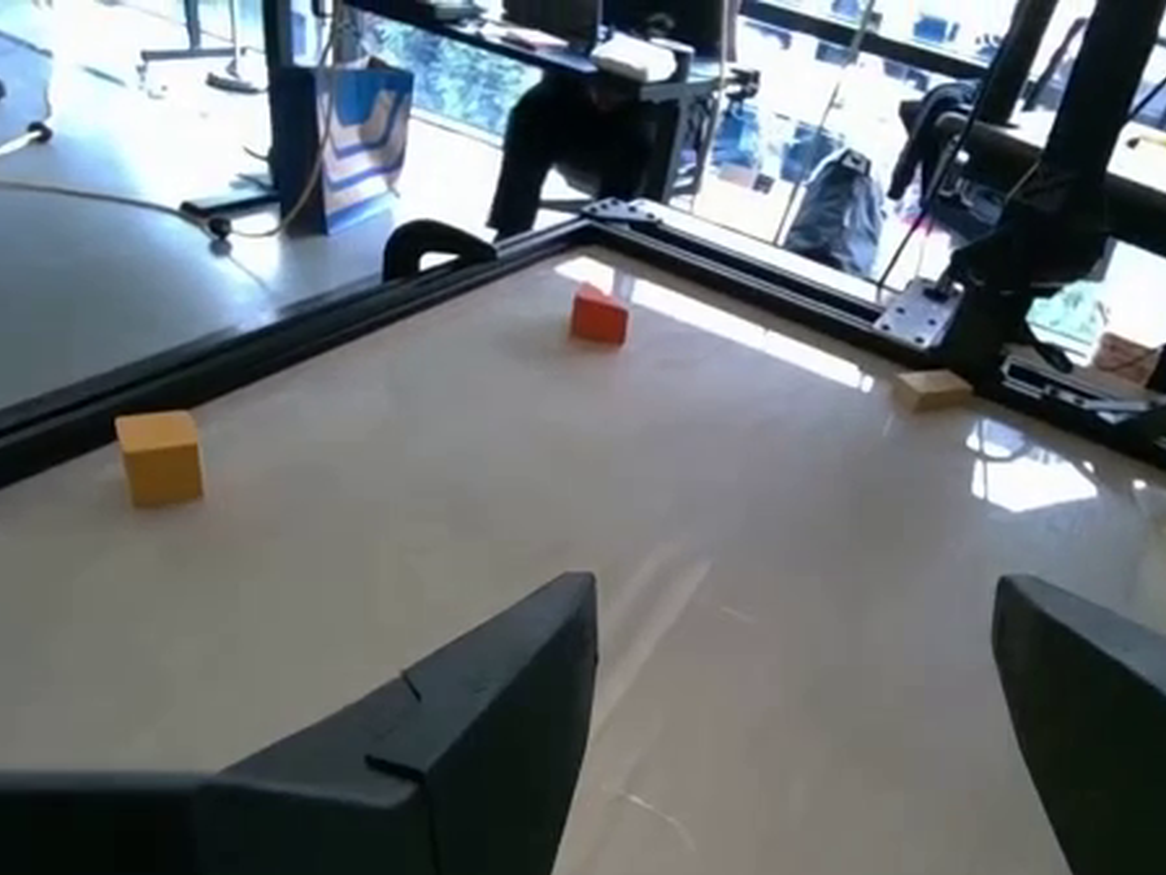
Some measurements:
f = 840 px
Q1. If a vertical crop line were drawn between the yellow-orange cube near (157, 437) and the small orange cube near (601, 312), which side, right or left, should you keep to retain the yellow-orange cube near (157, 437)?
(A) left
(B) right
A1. (A)

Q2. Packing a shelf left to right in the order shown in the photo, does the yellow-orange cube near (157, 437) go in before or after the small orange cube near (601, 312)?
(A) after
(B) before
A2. (B)

